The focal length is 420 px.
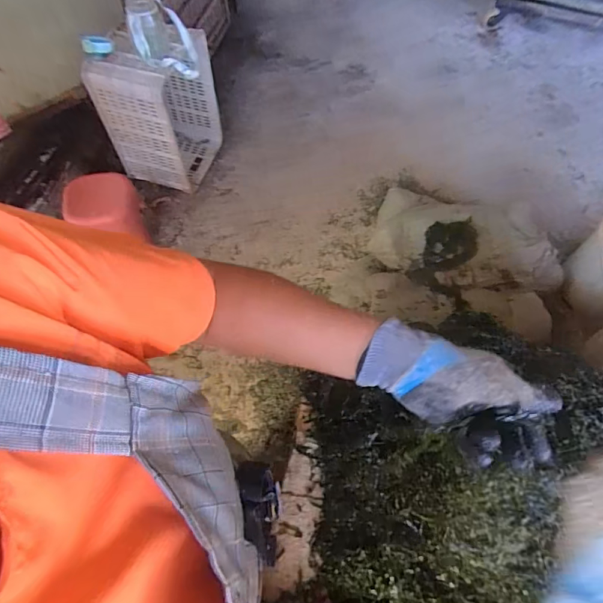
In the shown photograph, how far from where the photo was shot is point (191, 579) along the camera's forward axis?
0.742ft

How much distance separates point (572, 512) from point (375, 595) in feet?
1.36

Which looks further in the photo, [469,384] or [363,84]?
[363,84]

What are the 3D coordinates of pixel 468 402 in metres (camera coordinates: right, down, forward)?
(0.137, 0.083, 0.343)

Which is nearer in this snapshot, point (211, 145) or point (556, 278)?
point (556, 278)

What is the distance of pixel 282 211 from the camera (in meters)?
1.69

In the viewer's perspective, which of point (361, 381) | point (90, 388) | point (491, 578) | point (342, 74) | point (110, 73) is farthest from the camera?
point (342, 74)

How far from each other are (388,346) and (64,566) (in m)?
0.26

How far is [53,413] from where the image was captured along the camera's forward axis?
192mm

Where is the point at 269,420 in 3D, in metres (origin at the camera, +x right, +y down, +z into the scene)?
(-0.099, 0.376, 1.324)

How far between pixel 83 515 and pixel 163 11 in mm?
1380

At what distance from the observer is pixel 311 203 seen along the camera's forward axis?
5.648 ft

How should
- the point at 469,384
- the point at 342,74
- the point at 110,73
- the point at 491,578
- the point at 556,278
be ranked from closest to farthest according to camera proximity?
the point at 469,384 < the point at 491,578 < the point at 110,73 < the point at 556,278 < the point at 342,74

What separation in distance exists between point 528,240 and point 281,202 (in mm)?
916

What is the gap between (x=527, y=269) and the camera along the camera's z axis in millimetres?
1430

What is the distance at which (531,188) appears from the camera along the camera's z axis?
6.141ft

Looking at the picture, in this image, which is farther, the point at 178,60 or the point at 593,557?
the point at 178,60

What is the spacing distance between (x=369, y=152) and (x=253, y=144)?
0.55m

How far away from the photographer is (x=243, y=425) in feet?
4.34

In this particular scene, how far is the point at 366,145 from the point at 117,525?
2.01 meters

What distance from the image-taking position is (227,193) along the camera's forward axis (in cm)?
170.7

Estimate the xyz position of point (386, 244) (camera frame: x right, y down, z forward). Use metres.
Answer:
(0.289, -0.194, 1.419)

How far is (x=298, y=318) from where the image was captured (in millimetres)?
370
